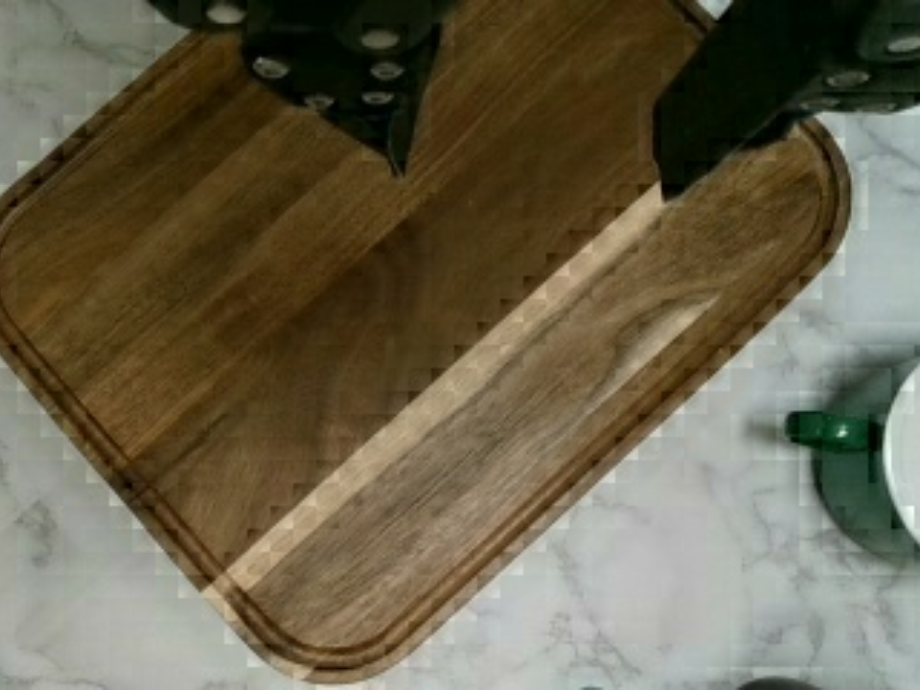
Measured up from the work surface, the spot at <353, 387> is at 0.015 meters.
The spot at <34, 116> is 0.000 meters above the work surface.
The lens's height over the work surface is 0.460 meters.
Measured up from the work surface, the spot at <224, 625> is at 0.000 meters.
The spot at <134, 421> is 0.015 meters above the work surface.
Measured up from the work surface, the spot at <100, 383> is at 0.015 meters.
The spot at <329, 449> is 0.015 meters above the work surface.
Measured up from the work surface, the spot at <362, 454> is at 0.015 meters.
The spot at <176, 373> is 0.015 meters above the work surface.
